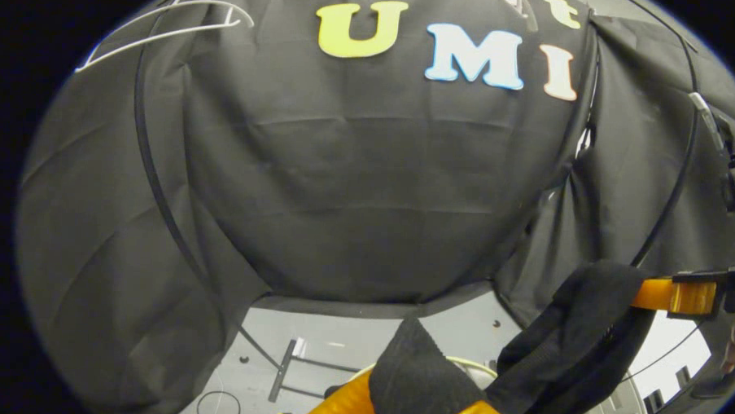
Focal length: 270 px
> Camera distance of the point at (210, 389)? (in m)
Maybe 0.621 metres.
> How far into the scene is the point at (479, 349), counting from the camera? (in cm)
I'd say 81.9 centimetres.
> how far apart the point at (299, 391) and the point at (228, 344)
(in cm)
It's about 39.1 centimetres.
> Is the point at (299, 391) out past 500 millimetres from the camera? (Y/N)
Y
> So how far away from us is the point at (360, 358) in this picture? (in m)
The depth is 0.839 metres.
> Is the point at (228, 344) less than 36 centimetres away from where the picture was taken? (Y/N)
N
